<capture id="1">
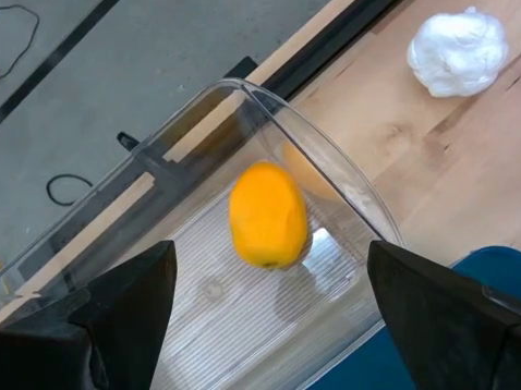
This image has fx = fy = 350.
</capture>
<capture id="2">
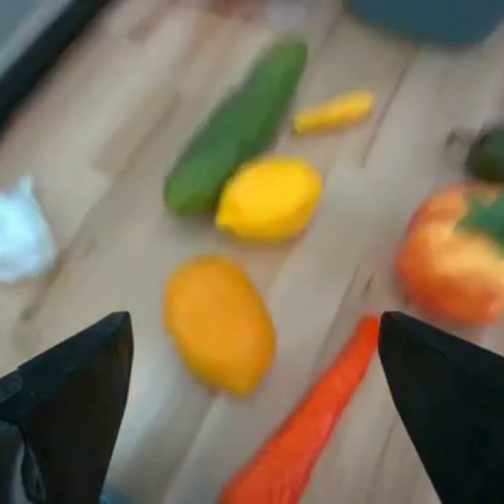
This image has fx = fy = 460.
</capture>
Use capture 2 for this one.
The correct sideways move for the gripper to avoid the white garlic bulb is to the right.
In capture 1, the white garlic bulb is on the right.
